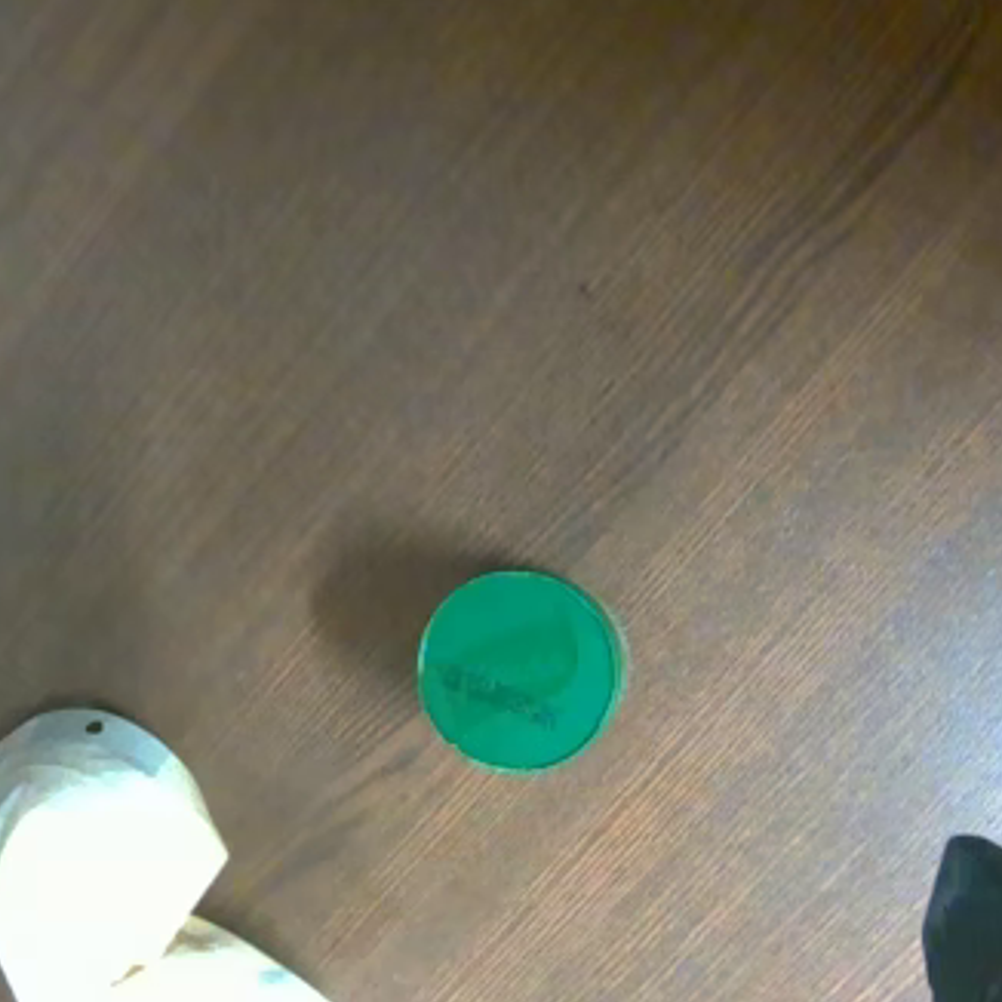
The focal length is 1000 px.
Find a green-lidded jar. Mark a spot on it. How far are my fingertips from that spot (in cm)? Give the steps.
Where the fingertips would meet: at (419, 891), depth ≈ 9.5 cm
Green-lidded jar: at (524, 653), depth ≈ 32.7 cm
Ahead = object depth − fingertip depth = 32.7 − 9.5 = 23.2 cm
Right of the fingertips ≈ 3.4 cm
Down from the fingertips ≈ 0.7 cm
Straight-line distance = √(ahead² + right² + down²) = √(23.2² + 3.4² + 0.7²) = 23.5 cm
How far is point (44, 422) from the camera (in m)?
0.477
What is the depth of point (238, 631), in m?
0.443
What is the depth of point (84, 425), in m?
0.472
